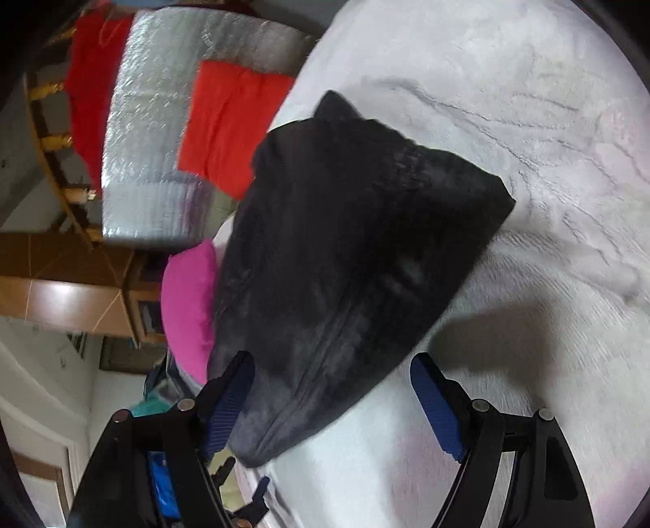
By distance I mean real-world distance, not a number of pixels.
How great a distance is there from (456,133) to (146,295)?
1093mm

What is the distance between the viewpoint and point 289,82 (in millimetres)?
448

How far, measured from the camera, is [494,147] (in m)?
0.093

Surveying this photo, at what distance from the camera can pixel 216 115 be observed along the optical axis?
0.521 m

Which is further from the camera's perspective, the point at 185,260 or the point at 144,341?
the point at 144,341

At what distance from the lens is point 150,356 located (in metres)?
3.664

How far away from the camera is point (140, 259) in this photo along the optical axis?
2.840 feet

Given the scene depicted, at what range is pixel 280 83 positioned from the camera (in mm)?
448

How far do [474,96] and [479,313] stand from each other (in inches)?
4.96

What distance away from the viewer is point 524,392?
0.076m

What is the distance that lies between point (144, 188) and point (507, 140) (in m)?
1.025

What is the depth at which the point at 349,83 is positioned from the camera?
0.206m

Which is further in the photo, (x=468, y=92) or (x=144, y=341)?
(x=144, y=341)

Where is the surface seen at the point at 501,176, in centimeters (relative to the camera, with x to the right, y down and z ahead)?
(8.4, -5.3, 9.2)

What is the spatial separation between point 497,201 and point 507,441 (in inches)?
3.94

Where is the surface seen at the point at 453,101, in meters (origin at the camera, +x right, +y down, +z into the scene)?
(0.077, -0.114, 0.109)

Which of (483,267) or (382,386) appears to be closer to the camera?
(483,267)
